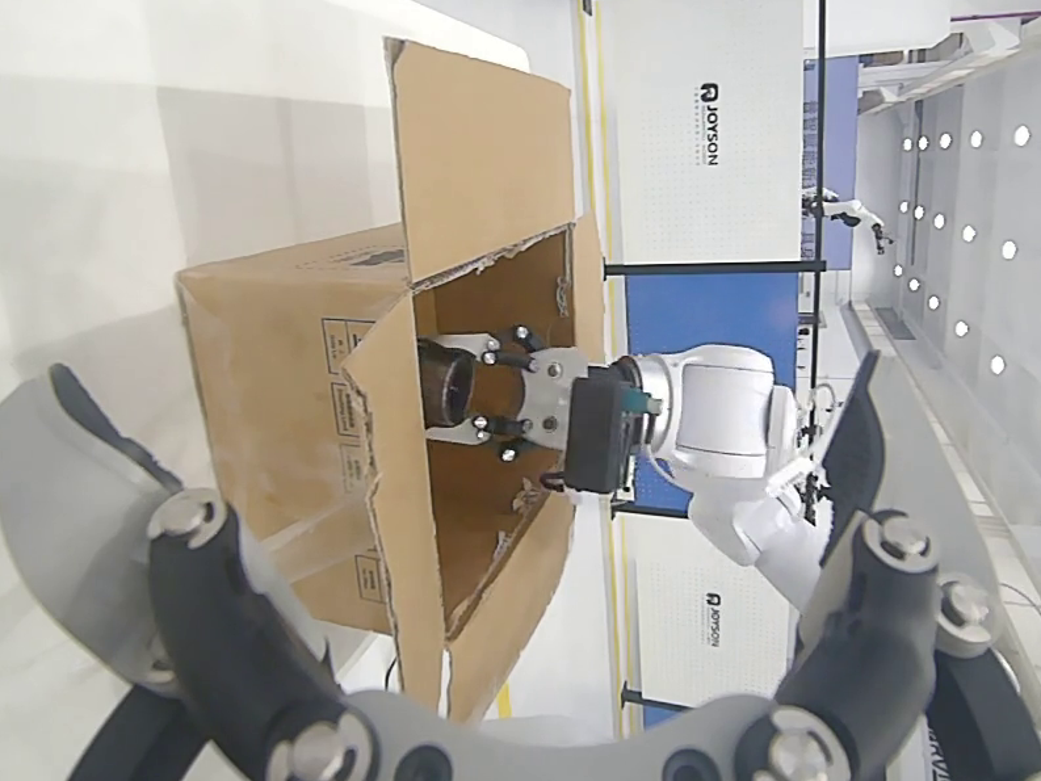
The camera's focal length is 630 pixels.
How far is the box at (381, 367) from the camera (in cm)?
38.2
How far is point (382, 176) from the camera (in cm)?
56.4
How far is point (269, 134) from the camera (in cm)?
43.5
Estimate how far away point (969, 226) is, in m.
6.634
